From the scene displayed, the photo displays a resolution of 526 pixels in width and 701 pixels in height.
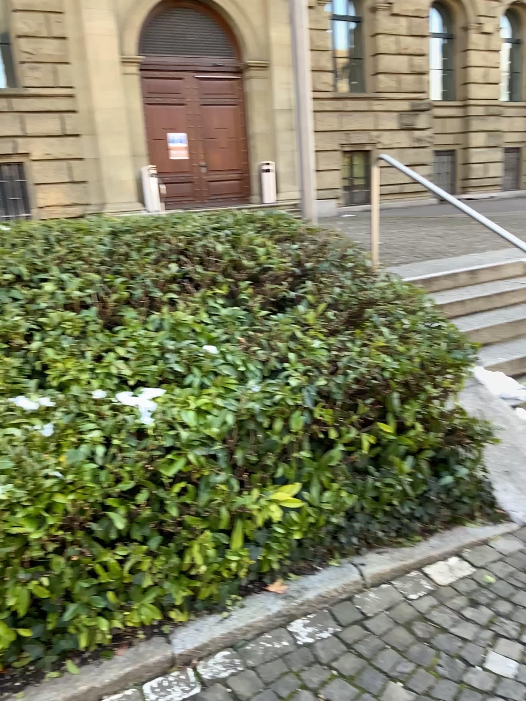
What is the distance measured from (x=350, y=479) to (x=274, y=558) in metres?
0.50

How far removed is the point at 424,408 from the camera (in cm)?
260

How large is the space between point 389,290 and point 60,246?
68.1 inches

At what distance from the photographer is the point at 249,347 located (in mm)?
2582

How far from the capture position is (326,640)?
2156mm

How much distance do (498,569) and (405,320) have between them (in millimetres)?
1177

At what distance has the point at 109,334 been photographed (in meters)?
2.48

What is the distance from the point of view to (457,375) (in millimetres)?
2684

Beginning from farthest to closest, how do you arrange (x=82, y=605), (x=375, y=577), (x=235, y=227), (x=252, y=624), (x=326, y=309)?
(x=235, y=227)
(x=326, y=309)
(x=375, y=577)
(x=252, y=624)
(x=82, y=605)

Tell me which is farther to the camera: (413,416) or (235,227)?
(235,227)

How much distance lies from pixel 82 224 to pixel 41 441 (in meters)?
1.65

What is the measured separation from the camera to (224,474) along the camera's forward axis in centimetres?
220

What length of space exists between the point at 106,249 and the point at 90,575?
164 cm

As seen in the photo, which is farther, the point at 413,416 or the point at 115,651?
the point at 413,416

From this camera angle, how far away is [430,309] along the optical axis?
306 cm

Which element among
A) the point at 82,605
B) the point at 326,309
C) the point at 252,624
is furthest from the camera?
the point at 326,309

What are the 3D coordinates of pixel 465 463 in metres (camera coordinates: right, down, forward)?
(0.96, 0.56, 2.73)

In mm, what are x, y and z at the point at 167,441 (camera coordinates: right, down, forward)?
(-364, 377, 2230)

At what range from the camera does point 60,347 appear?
7.74 ft

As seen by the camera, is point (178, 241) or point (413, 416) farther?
point (178, 241)

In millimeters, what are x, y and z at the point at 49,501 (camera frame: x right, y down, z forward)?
(-707, 527, 1930)

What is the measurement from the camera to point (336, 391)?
2.46 metres

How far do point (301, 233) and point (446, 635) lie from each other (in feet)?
7.69
